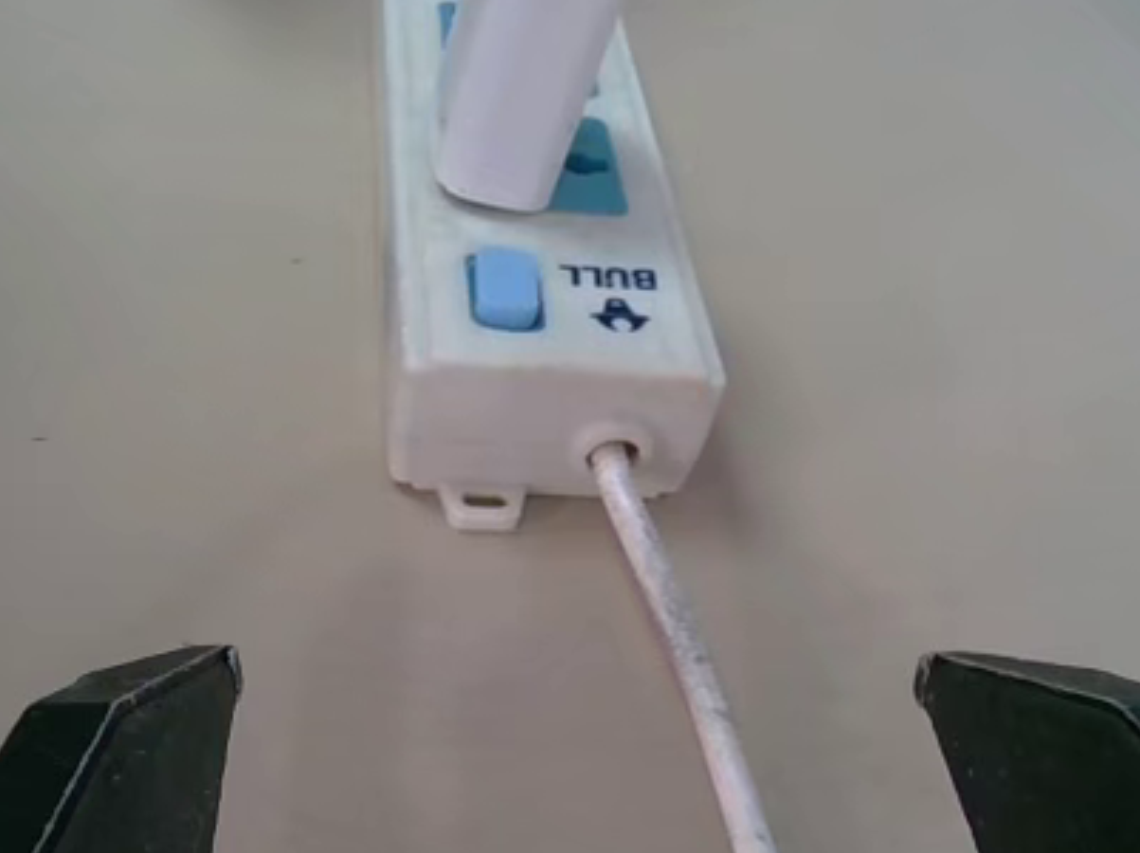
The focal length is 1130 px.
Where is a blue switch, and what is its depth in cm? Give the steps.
Location: (501, 291)
Edges: (470, 288), (541, 288)
Size in pixels = 541 - 470 = 71 px
True size ≈ 1.2 cm
Depth = focal length × true size / size in pixels = 1130 × 1.2 / 71 = 19.1 cm
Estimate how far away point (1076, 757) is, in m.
0.079
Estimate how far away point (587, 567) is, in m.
0.218
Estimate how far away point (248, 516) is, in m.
0.209
